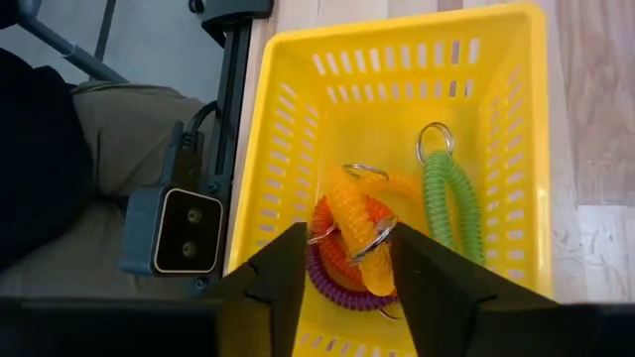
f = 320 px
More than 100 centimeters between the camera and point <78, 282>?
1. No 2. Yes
1.
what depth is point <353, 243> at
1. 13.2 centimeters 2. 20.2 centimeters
1.
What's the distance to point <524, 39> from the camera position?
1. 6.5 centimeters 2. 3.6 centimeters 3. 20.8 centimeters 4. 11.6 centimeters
4.
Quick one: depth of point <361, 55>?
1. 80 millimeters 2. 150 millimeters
2.
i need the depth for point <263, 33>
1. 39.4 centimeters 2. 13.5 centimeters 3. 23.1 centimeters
3.
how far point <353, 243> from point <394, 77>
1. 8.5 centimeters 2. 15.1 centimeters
1.
